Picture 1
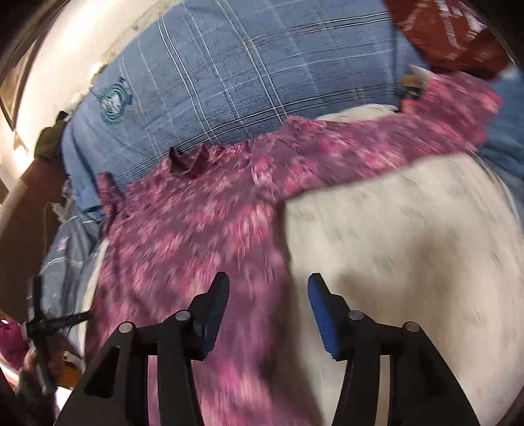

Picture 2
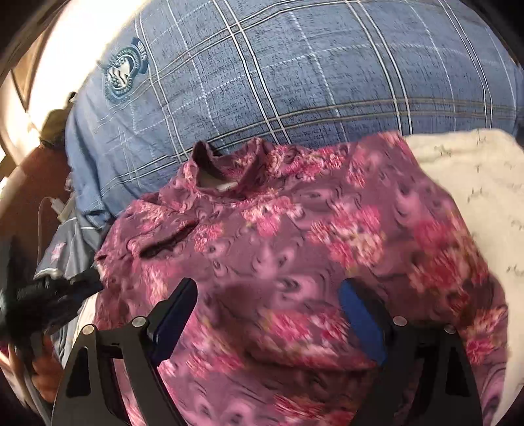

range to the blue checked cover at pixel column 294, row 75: 17.0 centimetres
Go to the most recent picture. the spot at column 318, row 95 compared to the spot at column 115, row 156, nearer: the spot at column 318, row 95
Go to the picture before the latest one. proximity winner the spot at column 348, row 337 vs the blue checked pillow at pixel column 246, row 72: the spot at column 348, row 337
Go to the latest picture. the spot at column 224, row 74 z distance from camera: 18.8 centimetres
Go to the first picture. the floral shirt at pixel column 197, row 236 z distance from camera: 25.5 centimetres
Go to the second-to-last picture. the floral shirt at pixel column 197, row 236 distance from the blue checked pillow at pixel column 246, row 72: 27.6 centimetres
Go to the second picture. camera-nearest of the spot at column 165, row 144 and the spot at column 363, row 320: the spot at column 363, row 320
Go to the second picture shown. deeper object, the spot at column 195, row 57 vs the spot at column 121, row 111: the spot at column 121, row 111
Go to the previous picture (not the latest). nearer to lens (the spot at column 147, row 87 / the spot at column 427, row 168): the spot at column 427, row 168
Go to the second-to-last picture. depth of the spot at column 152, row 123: 35.1 centimetres
